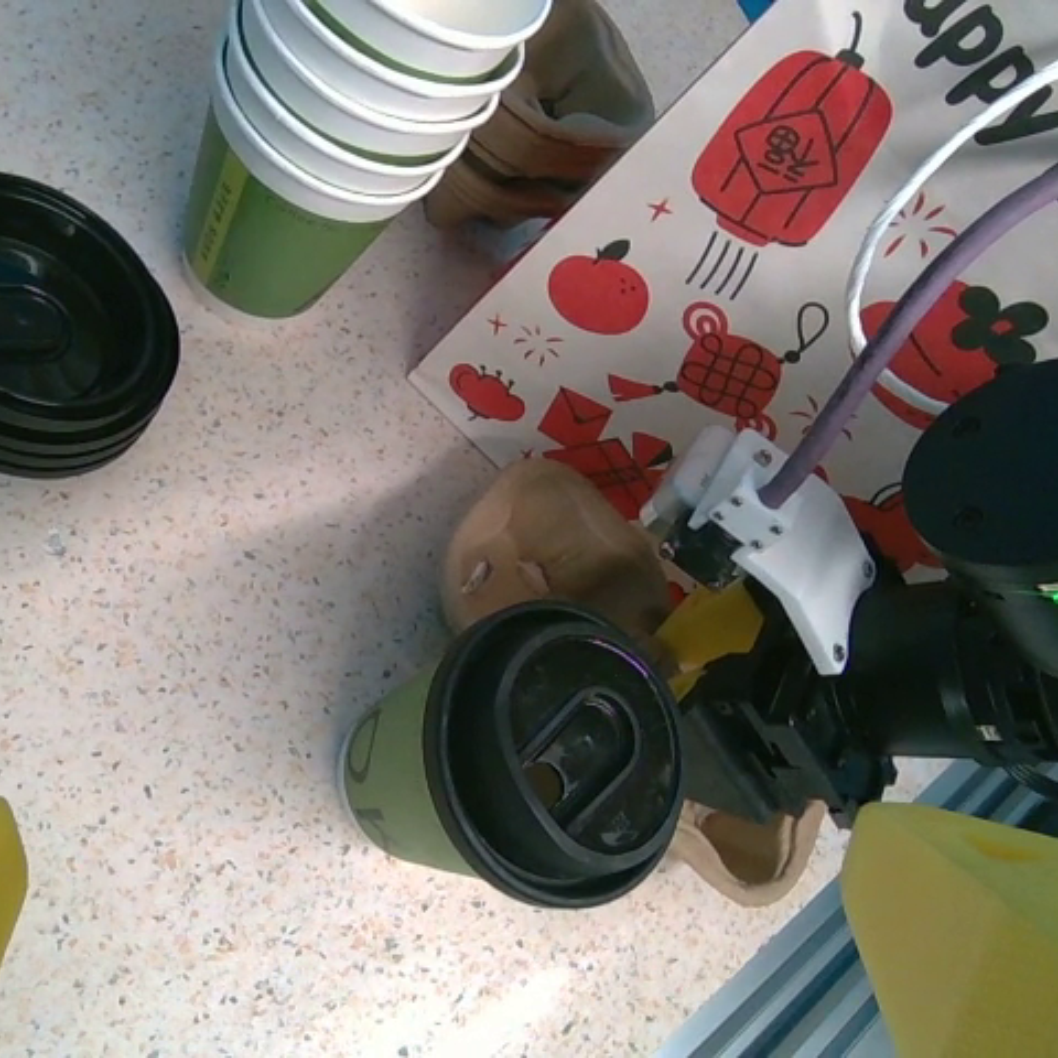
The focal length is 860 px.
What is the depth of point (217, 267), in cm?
34.4
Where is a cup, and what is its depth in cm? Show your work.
Location: (519, 770)
Opposite edges: (437, 664), (625, 891)
Apparent span = √((625 - 437)² + (891 - 664)²) = 295 px
Real span ≈ 8.4 cm
Distance from the camera = focal length × real span / apparent span = 860 × 8.4 / 295 = 24.5 cm
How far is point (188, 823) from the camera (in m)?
0.301
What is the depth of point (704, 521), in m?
0.264
